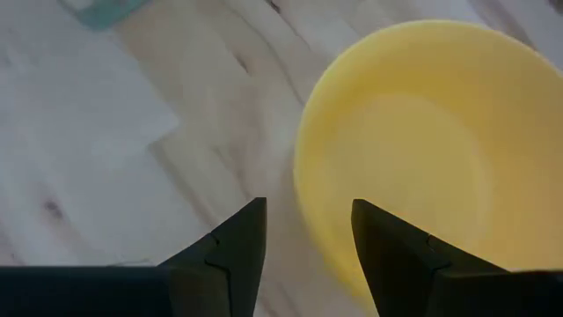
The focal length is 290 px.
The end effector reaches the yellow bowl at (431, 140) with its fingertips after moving 7cm right, 1cm up and 5cm forward.
